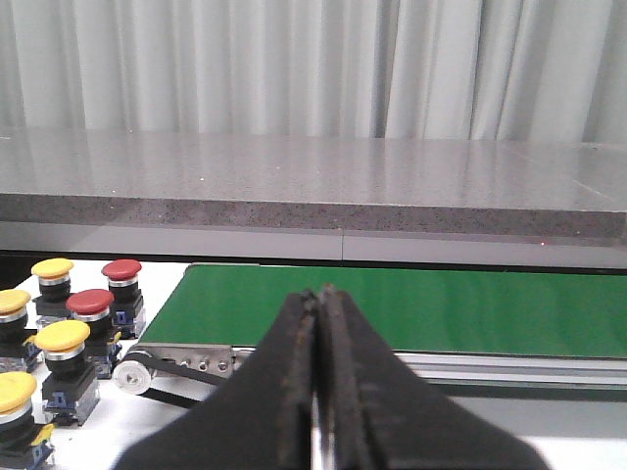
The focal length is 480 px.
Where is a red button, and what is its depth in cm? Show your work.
Location: (121, 269)
Opposite edges: (102, 270), (139, 270)
Apparent size = 139 - 102 = 37 px
Real size ≈ 3.5 cm
Depth = focal length * real size / apparent size = 480 * 3.5 / 37 = 45.4 cm
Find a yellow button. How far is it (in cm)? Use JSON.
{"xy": [63, 336], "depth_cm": 36.9}
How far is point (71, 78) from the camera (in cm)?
125.1
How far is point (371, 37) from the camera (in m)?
1.16
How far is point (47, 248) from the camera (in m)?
0.71
